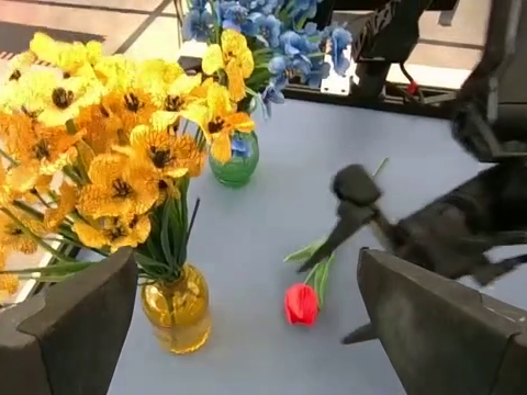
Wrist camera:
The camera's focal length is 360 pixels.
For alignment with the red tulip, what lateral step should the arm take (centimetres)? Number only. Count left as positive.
-8
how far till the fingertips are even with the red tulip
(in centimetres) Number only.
23
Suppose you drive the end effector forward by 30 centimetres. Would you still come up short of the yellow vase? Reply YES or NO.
NO
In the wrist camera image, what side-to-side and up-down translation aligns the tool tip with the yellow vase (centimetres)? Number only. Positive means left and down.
(5, 13)
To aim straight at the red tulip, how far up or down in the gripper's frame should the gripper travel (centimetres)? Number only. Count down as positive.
17
